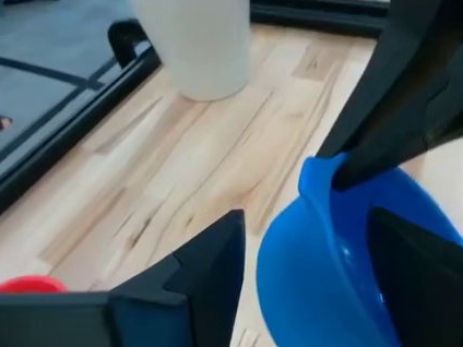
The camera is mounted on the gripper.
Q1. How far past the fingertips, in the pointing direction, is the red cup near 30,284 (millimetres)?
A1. Close to 97 mm.

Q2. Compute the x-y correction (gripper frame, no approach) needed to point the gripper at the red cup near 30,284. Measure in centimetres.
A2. You'd move 17.4 cm left and 10.4 cm down.

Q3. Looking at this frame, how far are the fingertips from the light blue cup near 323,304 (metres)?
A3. roughly 0.025 m

